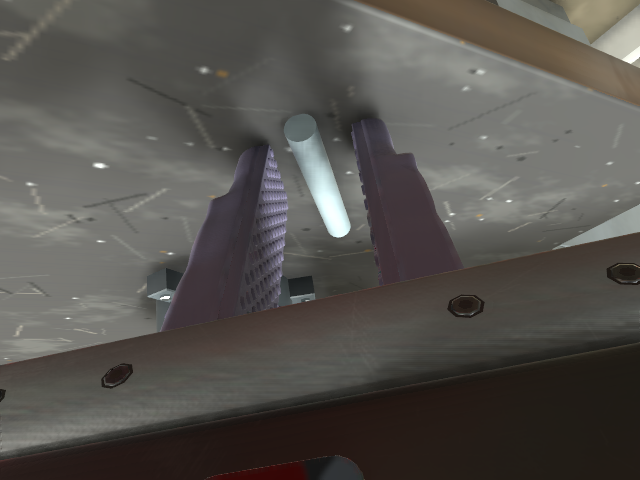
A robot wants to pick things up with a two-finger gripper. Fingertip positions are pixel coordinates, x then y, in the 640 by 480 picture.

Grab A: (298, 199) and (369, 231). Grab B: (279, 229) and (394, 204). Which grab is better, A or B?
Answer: B

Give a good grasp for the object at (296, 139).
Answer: [[286, 204], [370, 183]]

